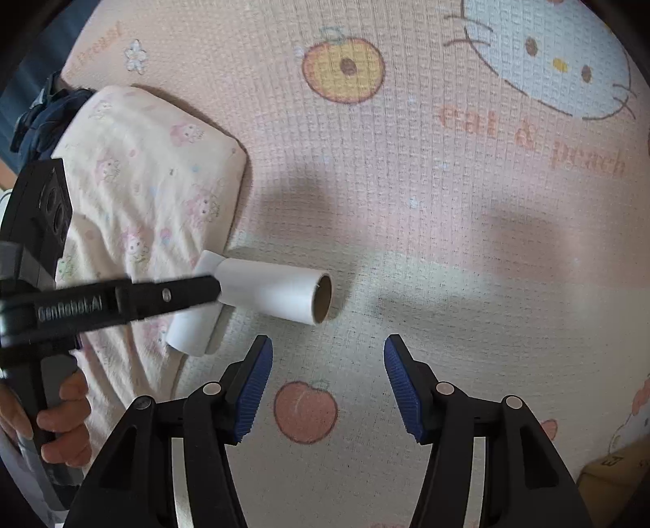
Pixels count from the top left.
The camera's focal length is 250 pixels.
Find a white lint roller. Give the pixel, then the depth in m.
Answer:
<268, 295>, 0.189 metres
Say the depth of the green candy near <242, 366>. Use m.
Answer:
The camera can't see the green candy from here.
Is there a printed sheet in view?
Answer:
Yes
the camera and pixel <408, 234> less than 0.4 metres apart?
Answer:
Yes
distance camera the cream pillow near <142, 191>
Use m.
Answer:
0.207 metres
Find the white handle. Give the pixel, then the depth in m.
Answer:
<195, 329>, 0.210 metres
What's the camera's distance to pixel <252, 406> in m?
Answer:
0.080 metres
